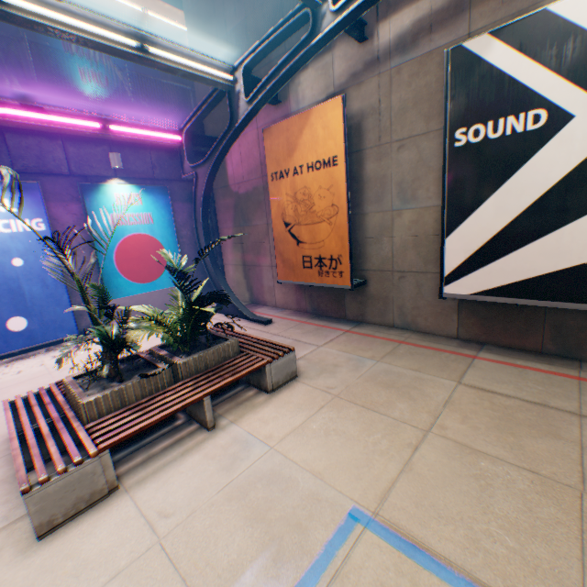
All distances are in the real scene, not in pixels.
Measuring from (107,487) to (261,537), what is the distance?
1.93 metres

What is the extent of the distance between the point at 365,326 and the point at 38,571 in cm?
704

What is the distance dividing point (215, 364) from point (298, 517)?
2.81 metres

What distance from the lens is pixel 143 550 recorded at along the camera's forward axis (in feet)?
9.10

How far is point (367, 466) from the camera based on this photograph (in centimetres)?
349

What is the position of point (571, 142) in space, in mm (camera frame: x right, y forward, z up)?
(4042, 4262, 2191)

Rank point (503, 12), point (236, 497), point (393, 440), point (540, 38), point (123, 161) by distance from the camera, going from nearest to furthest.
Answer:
1. point (236, 497)
2. point (393, 440)
3. point (540, 38)
4. point (503, 12)
5. point (123, 161)

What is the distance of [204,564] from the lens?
2611 mm

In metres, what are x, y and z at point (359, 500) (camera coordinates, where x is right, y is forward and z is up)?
(0.69, 3.08, -2.17)

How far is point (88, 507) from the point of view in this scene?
3252 mm

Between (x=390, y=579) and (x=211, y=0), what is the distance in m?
14.3

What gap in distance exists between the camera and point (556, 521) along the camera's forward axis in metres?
2.70

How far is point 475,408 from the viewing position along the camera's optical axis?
4.33m

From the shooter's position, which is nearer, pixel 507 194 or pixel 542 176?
pixel 542 176

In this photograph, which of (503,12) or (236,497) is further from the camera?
(503,12)

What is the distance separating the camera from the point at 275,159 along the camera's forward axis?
26.6 ft

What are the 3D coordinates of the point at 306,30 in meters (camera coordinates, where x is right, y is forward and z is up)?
(0.34, 7.57, 6.78)

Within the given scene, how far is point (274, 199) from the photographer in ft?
27.8

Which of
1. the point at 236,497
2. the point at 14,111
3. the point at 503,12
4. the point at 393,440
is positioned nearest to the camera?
the point at 236,497

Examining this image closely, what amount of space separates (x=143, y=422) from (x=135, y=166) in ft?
29.2

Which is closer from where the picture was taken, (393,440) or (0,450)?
(393,440)

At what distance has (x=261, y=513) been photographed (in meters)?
3.04

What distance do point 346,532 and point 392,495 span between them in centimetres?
64
